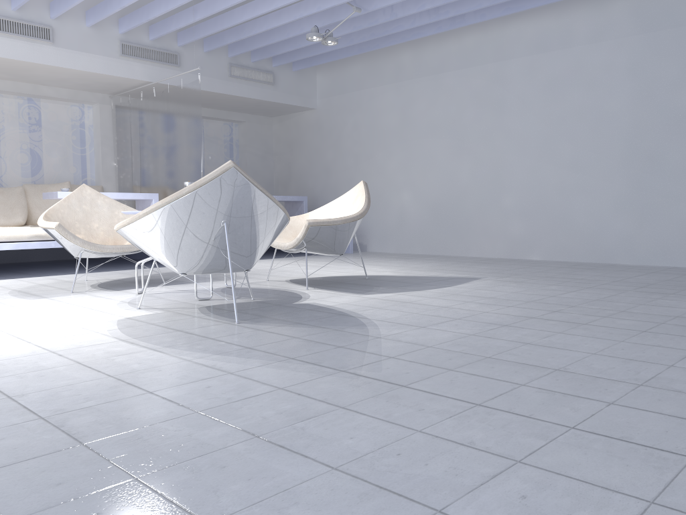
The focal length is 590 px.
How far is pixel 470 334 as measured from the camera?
246cm

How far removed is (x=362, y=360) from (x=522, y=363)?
0.54 m

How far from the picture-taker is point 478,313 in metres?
2.98

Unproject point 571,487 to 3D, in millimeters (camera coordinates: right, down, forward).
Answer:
(419, 421, 1091)

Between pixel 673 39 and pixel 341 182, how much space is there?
4260 mm

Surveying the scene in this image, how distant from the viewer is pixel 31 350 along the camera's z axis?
2.26 meters

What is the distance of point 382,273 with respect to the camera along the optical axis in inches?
196

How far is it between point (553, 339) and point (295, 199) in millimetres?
5900

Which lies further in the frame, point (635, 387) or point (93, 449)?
point (635, 387)

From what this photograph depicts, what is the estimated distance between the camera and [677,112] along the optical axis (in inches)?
208

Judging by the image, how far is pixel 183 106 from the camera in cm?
615

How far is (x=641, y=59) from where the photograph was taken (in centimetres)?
545

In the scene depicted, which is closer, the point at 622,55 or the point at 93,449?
the point at 93,449

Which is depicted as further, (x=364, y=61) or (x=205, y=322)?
(x=364, y=61)

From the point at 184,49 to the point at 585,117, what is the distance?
449 cm

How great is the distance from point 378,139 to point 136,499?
6979 mm

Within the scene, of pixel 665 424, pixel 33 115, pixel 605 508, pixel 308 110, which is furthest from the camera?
pixel 308 110

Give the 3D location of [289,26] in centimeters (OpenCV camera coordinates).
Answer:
(-59, -254, 654)

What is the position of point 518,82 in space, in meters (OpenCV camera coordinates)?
(1.86, -1.86, 6.31)

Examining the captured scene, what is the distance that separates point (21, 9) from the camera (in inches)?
223

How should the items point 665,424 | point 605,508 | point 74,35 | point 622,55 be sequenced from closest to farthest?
point 605,508
point 665,424
point 622,55
point 74,35

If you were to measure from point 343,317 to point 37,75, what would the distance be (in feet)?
17.0

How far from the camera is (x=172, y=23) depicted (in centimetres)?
626
